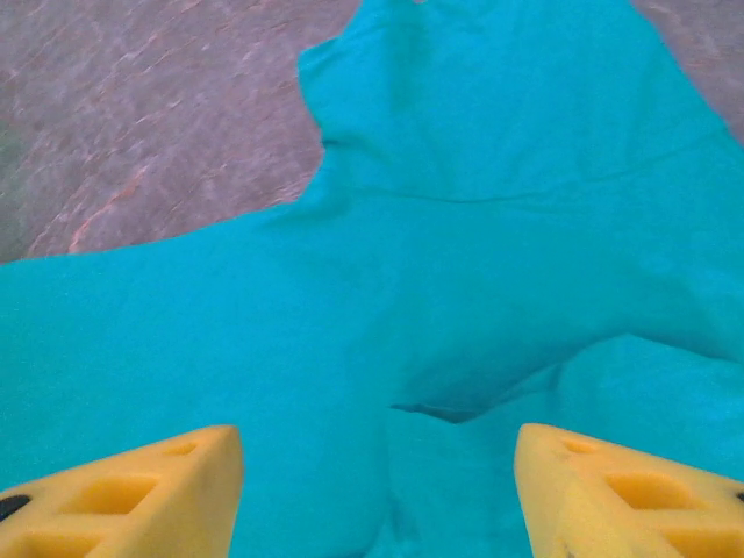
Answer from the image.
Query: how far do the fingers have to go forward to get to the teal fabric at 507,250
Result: About 11.9 centimetres
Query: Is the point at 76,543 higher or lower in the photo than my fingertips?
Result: Lower
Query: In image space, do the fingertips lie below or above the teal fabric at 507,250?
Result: Below
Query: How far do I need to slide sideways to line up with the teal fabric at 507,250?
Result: Right by 5.8 centimetres
